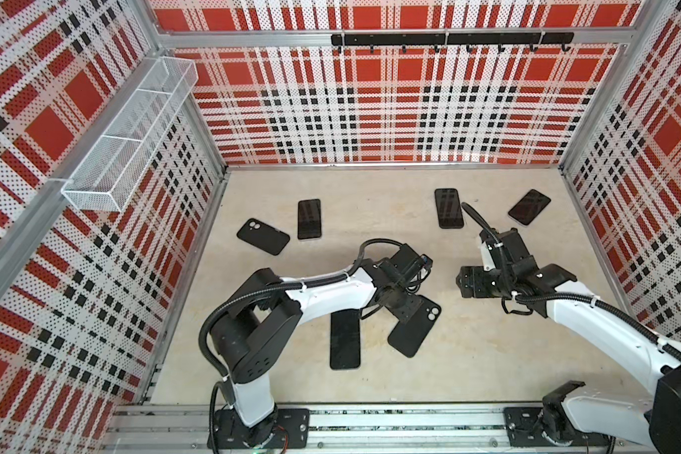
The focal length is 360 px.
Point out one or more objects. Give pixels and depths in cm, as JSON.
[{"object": "black phone far left upright", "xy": [310, 223], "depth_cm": 107.8}, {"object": "black phone", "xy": [534, 203], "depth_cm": 116.0}, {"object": "aluminium front rail", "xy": [163, 427], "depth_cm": 76.4}, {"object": "black hook rail", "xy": [339, 40], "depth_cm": 89.1}, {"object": "black phone case", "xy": [257, 232], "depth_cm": 106.7}]
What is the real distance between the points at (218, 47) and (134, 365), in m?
0.800
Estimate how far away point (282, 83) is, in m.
1.041
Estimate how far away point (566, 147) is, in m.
1.213
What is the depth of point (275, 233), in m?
1.062
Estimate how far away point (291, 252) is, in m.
1.037
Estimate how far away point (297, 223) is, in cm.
108.0
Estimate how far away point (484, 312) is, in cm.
91.1
